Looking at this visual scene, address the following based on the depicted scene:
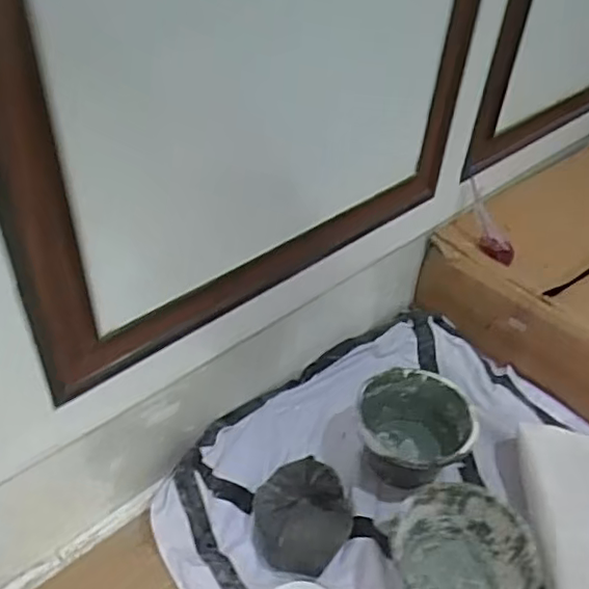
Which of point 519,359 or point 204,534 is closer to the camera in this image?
point 204,534

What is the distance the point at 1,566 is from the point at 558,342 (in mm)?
1280

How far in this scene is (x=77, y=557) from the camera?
4.008 ft

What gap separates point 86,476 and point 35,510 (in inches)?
4.12

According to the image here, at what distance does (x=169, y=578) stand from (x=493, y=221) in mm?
1219

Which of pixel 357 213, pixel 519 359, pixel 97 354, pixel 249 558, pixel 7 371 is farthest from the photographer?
pixel 519 359

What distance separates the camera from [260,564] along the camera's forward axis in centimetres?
119.2

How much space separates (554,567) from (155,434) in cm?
81.0

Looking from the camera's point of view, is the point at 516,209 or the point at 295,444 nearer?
the point at 295,444

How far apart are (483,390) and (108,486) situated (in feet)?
3.010

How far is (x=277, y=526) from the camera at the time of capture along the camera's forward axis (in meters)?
1.205

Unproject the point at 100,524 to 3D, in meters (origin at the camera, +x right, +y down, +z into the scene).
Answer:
(-0.399, 0.472, 1.252)

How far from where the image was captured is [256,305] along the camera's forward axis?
1264mm

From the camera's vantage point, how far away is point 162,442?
1.276 m

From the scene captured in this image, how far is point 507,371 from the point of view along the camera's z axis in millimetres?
1601

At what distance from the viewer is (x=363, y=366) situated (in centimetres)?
158.1

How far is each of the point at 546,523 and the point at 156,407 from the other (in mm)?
812

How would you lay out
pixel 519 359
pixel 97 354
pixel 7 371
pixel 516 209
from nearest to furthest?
pixel 7 371 < pixel 97 354 < pixel 519 359 < pixel 516 209

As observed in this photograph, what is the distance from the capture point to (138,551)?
120.3cm

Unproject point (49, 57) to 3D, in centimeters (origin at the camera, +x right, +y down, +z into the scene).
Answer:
(-29.7, -28.7, 74.9)

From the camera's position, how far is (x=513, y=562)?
1.142 m

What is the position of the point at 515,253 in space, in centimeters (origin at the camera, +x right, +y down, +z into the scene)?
(59.7, -10.8, 172.5)

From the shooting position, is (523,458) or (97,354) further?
(523,458)
